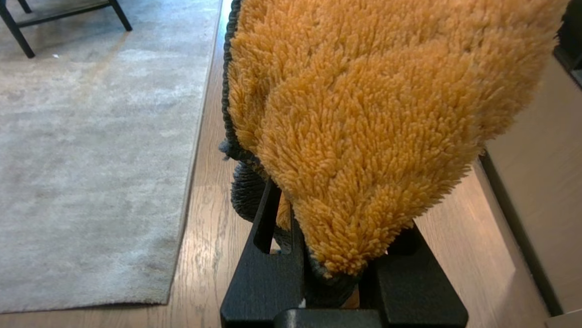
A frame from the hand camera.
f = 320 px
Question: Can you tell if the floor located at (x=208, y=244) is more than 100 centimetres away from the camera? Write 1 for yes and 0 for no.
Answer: 0

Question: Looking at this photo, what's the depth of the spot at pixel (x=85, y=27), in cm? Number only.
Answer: 143.9

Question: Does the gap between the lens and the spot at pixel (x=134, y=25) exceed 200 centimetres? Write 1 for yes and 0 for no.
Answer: 0

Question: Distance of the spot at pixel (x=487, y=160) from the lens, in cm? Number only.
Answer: 89.0

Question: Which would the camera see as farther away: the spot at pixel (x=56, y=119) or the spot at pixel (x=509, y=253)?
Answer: spot at pixel (x=56, y=119)

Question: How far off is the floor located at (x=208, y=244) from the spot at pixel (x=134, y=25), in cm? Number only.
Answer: 112.5

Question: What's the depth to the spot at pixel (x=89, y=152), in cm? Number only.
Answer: 104.0

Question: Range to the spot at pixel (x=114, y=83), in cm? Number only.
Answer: 122.6

